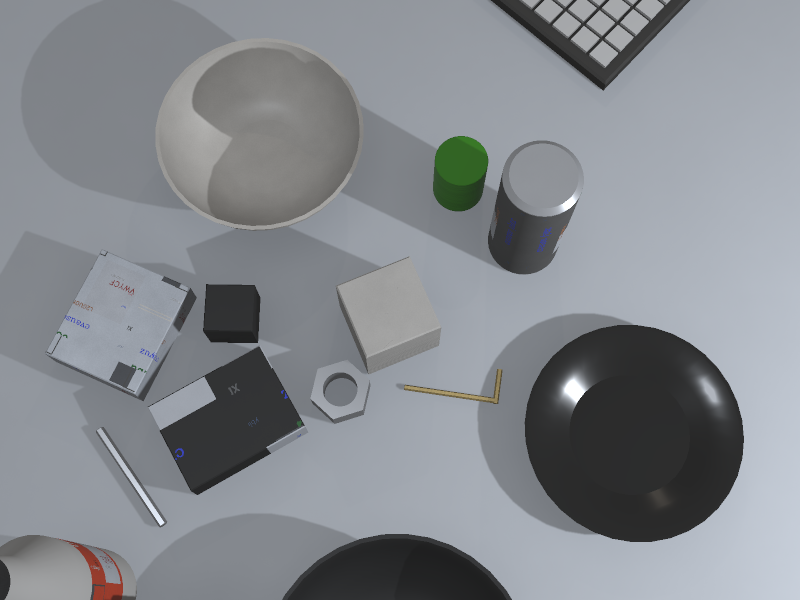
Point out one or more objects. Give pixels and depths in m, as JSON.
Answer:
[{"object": "block", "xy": [389, 315], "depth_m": 0.765}, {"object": "bowl", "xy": [259, 134], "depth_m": 0.860}]

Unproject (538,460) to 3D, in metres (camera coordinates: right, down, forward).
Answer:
(0.098, 0.113, 0.775)

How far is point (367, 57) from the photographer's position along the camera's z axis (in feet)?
2.896

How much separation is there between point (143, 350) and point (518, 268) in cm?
27.9

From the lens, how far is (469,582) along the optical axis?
0.745 meters

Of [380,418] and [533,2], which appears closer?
[380,418]

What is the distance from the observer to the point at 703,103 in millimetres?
871

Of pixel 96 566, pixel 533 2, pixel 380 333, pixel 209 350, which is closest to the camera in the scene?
pixel 96 566

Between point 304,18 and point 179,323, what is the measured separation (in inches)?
10.71

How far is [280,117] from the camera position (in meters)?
0.863

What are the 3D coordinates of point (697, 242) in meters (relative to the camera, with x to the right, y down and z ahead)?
(0.227, -0.044, 0.839)

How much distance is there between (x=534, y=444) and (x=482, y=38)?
1.091 feet

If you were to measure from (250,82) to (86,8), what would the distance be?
0.159 metres

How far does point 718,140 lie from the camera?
86.2cm

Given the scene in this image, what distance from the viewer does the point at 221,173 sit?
0.850 m

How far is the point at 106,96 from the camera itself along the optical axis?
874 mm

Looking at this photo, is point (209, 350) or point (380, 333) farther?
point (209, 350)

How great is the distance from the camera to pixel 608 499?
77.8cm
